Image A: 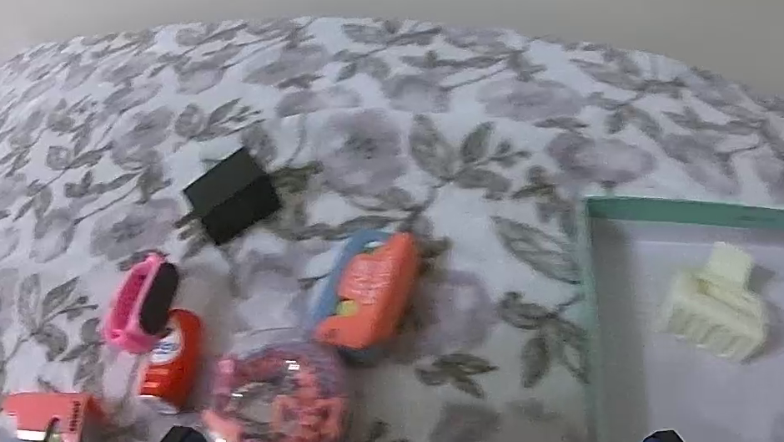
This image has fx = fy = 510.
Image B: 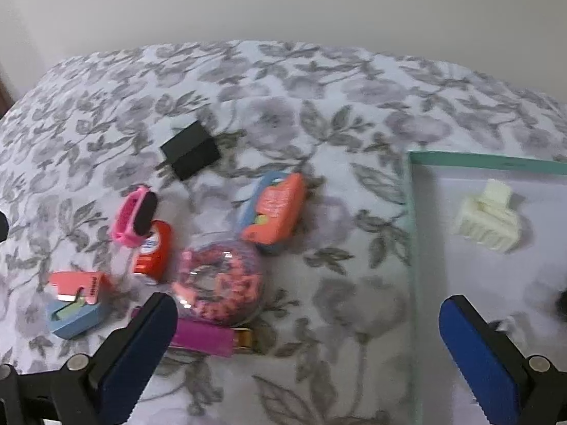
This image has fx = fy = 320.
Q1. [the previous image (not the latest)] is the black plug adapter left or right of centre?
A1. left

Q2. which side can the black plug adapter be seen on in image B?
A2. left

